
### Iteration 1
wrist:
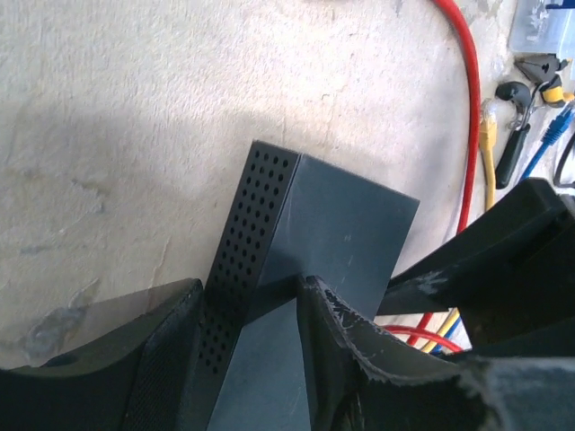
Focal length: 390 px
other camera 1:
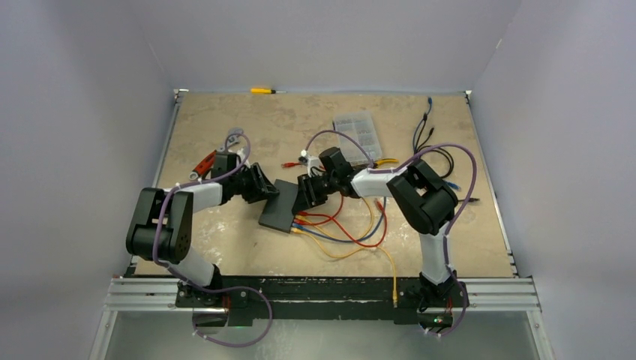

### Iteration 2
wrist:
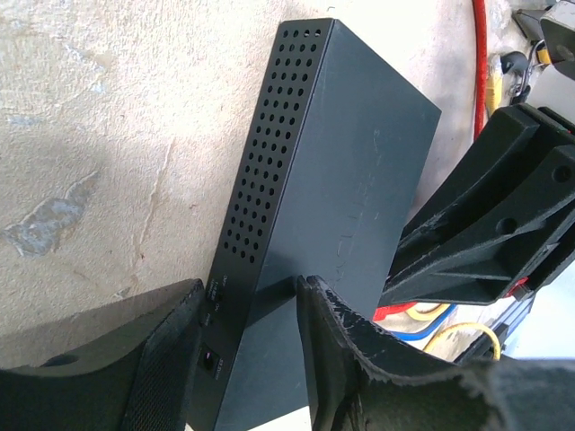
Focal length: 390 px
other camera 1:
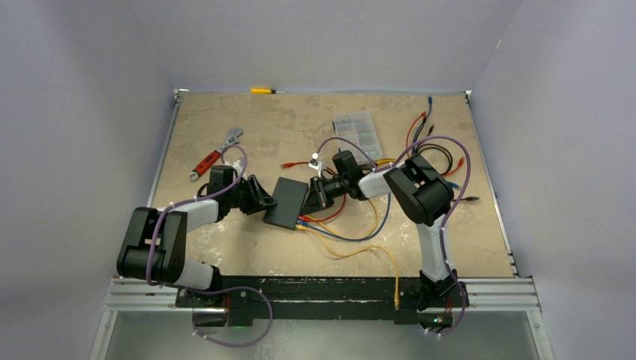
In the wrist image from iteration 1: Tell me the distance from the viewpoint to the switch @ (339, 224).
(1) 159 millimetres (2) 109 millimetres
1
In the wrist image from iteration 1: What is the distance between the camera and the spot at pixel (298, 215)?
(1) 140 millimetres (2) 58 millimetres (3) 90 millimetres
1
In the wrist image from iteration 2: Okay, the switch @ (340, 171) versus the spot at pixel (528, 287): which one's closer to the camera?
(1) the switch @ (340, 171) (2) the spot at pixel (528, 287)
1
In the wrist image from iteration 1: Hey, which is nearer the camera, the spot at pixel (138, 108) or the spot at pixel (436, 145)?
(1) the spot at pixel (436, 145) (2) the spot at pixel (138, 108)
2
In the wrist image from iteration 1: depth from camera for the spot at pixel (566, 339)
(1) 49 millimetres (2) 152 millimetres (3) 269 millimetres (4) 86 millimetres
2
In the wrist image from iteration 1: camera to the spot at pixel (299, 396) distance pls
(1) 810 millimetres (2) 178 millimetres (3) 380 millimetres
2
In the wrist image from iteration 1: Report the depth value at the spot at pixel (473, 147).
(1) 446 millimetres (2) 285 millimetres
2
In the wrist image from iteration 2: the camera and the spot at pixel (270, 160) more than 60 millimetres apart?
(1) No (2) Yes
2
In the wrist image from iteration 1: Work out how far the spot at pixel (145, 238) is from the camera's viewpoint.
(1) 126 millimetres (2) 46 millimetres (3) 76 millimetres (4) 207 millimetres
1
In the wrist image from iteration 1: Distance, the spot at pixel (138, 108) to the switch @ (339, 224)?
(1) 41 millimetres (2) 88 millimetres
2
